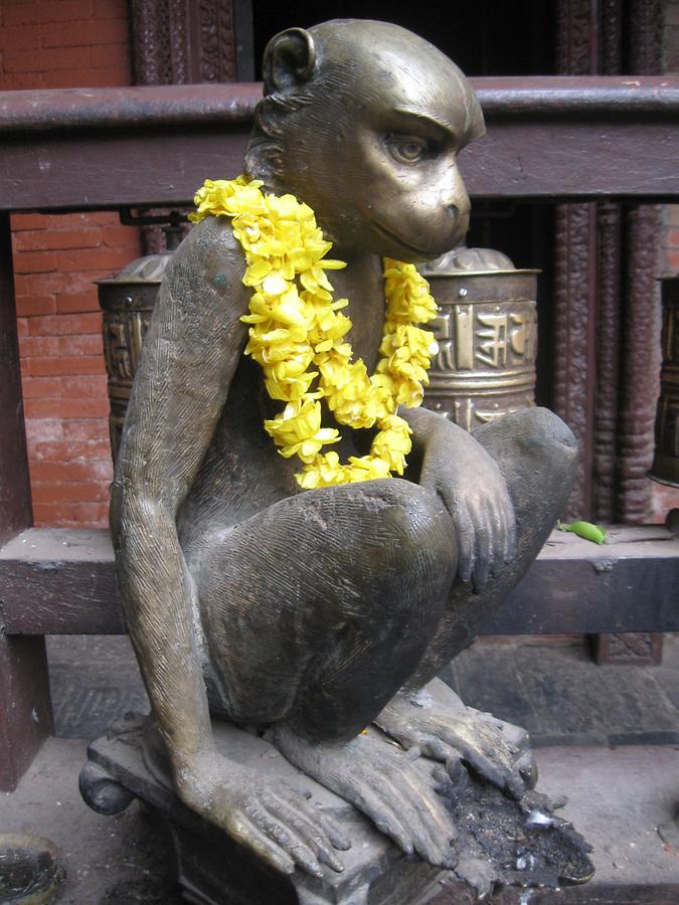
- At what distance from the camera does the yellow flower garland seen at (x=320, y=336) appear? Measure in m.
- 1.141 metres
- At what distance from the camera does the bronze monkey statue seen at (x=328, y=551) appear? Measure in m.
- 1.061 metres
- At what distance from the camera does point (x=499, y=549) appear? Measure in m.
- 1.119 metres
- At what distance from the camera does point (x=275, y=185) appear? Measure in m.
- 1.134 metres
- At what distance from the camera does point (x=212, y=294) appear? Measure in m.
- 1.096 metres
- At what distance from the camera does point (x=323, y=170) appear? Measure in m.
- 1.107 metres
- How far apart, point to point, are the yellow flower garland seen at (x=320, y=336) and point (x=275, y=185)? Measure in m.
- 0.135 metres
